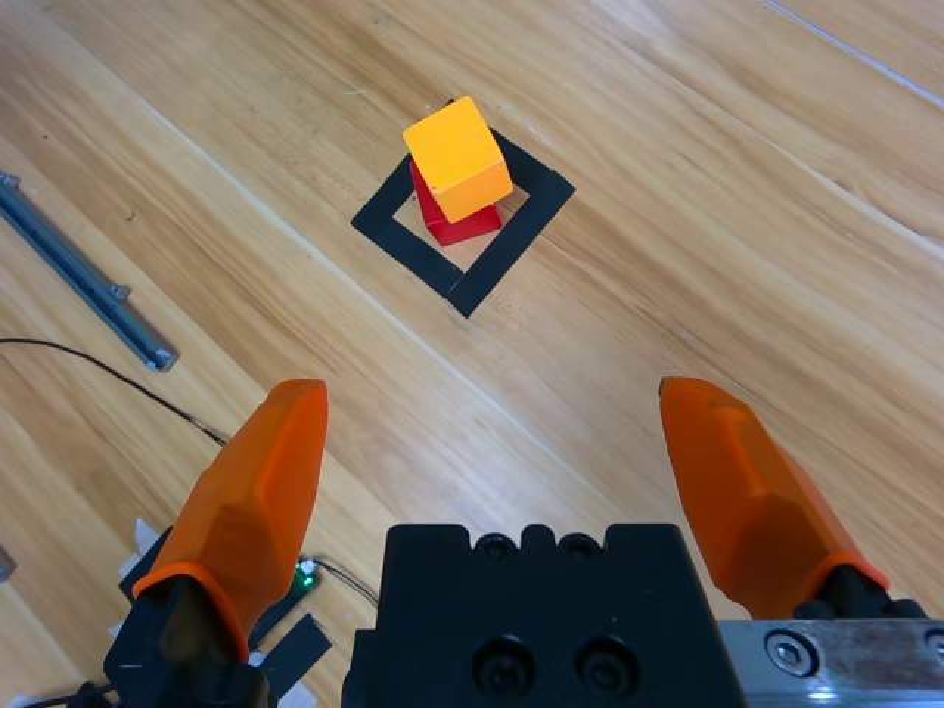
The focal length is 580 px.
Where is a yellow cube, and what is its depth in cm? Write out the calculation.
Pixel: (453, 148)
Opposite edges: (435, 114), (485, 206)
Span in pixels = √((485 − 435)² + (206 − 114)²) = 105 px
Physical span ≈ 5.2 cm
Distance from the camera = focal length × physical span ÷ span in pixels = 580 × 5.2 ÷ 105 = 28.7 cm
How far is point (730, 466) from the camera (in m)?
0.11
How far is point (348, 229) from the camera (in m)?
0.37
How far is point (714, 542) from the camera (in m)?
0.12
